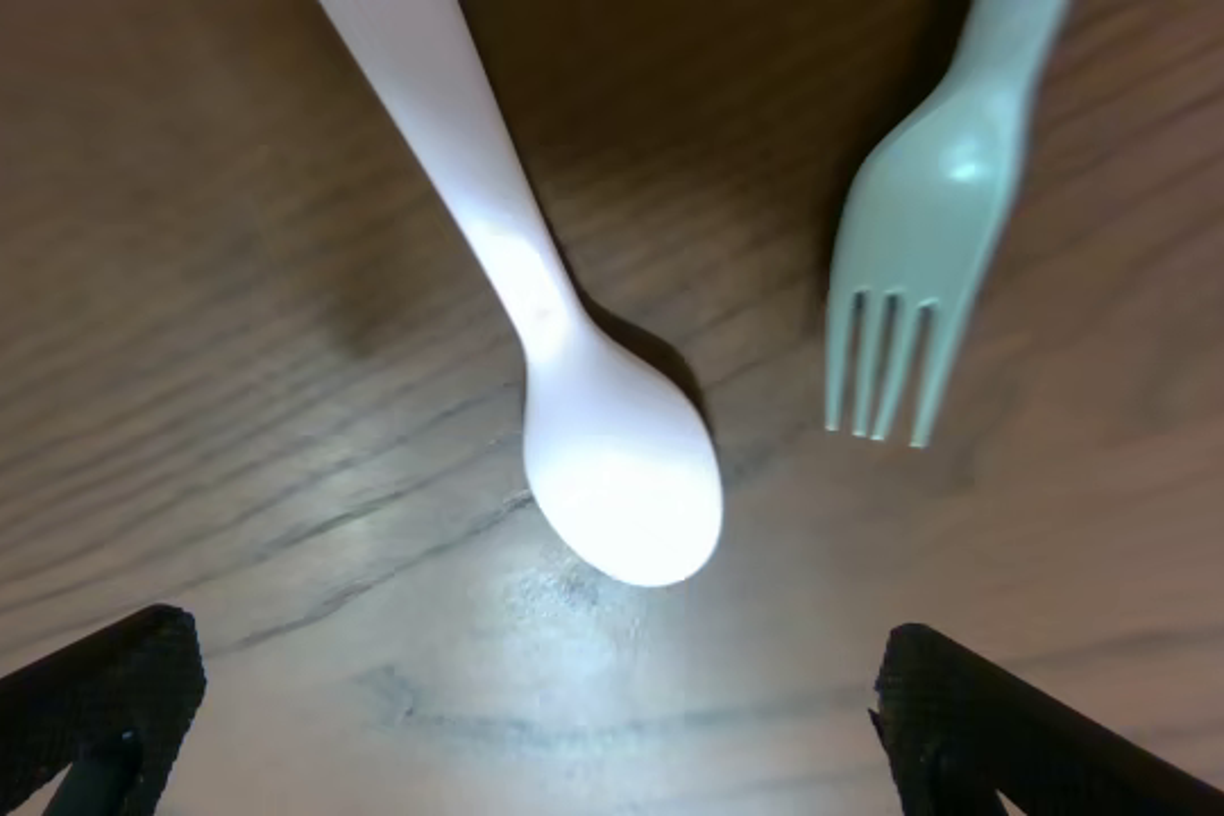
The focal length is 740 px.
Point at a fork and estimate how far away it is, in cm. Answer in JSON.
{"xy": [930, 200], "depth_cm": 11.9}
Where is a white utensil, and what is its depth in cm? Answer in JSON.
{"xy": [622, 472], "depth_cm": 13.7}
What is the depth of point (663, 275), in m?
0.13
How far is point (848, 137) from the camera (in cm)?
12.2
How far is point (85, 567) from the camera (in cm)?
15.2
